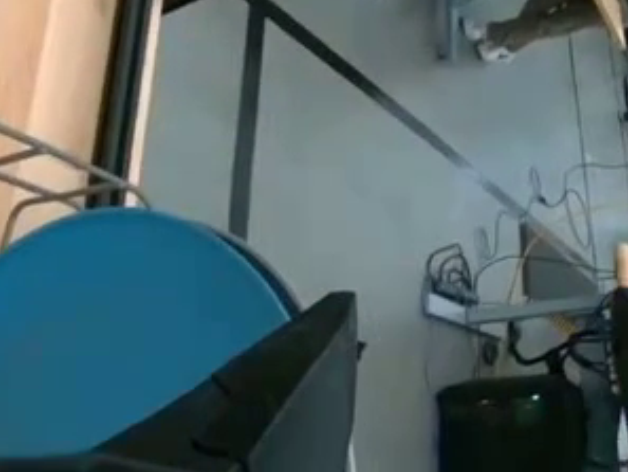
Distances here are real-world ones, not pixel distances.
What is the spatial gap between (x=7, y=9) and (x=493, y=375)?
8.669 ft

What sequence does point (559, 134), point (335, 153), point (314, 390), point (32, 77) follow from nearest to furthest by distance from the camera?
point (314, 390) → point (32, 77) → point (335, 153) → point (559, 134)

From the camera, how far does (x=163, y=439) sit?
2.49 inches

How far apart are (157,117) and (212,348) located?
1401 millimetres

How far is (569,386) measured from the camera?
2.249 metres

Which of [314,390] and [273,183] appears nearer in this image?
[314,390]

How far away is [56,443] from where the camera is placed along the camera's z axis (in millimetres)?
346

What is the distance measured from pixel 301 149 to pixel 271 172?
168 mm

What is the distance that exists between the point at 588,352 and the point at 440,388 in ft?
1.787

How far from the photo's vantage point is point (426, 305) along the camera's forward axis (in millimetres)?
2469

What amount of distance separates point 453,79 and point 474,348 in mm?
1197

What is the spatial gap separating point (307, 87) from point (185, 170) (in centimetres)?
60.9

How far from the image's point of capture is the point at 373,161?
236.8 centimetres

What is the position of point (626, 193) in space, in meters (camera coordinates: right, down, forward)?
(2.389, -0.317, 4.915)

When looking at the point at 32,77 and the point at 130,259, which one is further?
the point at 32,77

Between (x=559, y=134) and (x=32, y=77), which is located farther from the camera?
(x=559, y=134)

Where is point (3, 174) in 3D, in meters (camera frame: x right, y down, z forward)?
(-0.187, -0.038, 0.447)

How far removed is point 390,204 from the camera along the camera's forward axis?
94.79 inches

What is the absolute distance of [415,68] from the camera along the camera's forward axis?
2.751 metres

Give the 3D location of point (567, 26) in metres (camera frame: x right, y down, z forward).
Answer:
(1.146, -0.948, 2.912)

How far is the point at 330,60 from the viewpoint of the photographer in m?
2.252

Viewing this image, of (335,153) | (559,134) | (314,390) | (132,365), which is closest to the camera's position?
(314,390)

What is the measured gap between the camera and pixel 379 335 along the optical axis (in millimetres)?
2223
